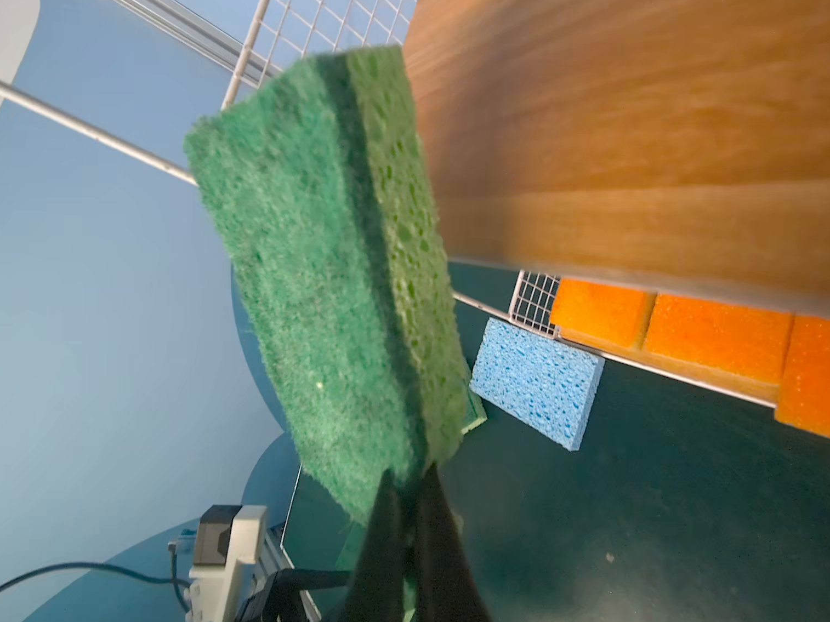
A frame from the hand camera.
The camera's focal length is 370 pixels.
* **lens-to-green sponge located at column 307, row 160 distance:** 0.068 m
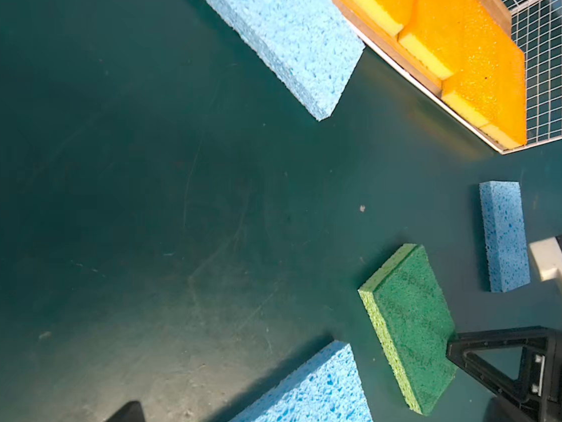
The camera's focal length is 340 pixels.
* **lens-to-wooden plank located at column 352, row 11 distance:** 0.266 m
